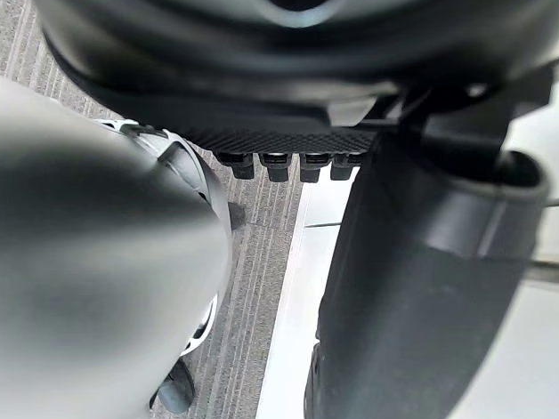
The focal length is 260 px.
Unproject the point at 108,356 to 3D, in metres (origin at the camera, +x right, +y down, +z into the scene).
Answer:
(-0.049, 0.042, 0.075)

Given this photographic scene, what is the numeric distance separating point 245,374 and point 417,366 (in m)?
0.630

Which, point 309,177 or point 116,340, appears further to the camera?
point 309,177

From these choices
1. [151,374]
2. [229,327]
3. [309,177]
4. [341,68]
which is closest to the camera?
[341,68]

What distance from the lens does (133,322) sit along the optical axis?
0.084 m

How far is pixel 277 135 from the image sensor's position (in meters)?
0.069

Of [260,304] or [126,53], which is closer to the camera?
[126,53]

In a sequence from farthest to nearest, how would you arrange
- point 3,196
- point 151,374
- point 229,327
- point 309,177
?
point 229,327
point 309,177
point 151,374
point 3,196

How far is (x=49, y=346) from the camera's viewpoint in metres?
0.062

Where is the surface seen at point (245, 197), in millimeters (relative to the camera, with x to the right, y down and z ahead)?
(-75, -25, 591)

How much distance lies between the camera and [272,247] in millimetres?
589

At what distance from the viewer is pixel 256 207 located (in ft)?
1.946

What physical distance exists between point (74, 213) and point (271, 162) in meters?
0.070

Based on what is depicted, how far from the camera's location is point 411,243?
0.043m

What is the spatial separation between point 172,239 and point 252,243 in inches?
18.81

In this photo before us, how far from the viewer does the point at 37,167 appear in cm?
7.8

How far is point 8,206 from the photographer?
6.6 centimetres

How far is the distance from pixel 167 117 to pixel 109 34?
0.020 metres

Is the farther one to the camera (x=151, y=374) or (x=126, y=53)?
(x=151, y=374)

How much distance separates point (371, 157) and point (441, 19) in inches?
0.94

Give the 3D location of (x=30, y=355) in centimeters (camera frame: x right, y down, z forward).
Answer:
(-5.5, 3.2, 5.8)

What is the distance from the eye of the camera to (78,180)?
8.6cm

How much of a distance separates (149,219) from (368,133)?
0.085 meters
